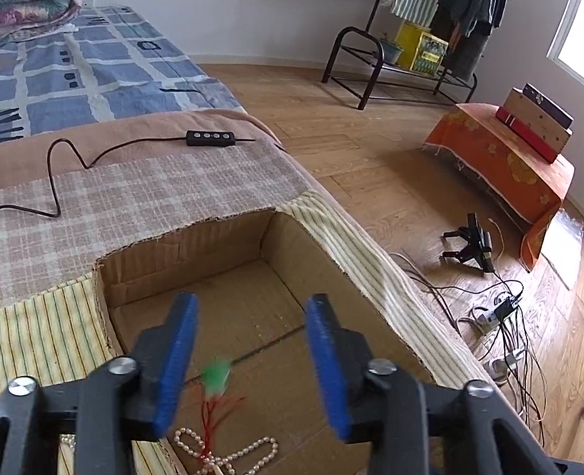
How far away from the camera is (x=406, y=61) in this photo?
176.7cm

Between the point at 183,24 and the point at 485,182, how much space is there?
5.146 feet

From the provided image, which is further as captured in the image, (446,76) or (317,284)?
(446,76)

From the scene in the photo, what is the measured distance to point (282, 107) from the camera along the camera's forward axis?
1.39 metres

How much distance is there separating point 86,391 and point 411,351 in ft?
0.75

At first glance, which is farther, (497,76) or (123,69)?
(497,76)

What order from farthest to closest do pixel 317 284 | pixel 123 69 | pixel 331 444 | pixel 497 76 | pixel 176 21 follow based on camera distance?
pixel 497 76 → pixel 176 21 → pixel 123 69 → pixel 317 284 → pixel 331 444

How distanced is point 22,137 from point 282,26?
1672mm

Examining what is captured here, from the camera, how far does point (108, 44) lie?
0.69m

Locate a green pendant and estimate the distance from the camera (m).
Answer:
[216, 372], 0.237 m

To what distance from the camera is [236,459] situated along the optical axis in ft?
0.65

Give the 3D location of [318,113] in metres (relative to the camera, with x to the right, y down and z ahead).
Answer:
(0.129, -0.551, 1.457)

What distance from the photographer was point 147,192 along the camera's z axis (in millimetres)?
350

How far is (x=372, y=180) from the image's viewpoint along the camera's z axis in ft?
3.89

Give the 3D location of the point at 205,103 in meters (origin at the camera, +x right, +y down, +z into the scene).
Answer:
(-0.152, -0.240, 0.563)

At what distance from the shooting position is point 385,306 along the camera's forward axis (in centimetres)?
33.9

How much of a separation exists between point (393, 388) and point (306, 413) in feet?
0.63

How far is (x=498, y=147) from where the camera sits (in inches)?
49.57

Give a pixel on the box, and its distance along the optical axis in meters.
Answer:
[193,248], 0.261 meters
